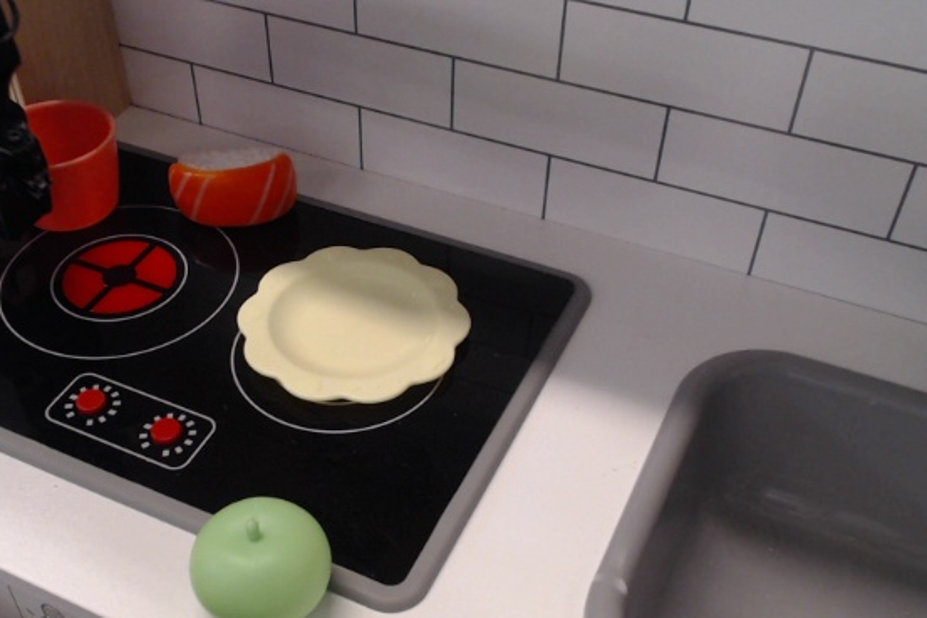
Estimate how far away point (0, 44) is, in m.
0.41
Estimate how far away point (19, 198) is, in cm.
43.3
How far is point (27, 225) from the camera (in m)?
0.46
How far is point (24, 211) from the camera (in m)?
0.45
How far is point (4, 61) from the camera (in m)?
0.42
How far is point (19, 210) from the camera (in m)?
0.45
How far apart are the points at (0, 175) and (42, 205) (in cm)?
4.4
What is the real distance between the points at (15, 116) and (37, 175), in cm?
2.4
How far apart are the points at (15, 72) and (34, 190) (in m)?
0.05
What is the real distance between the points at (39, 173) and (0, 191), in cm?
1.7
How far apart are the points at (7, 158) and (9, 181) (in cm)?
1.0
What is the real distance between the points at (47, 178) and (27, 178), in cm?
0.8
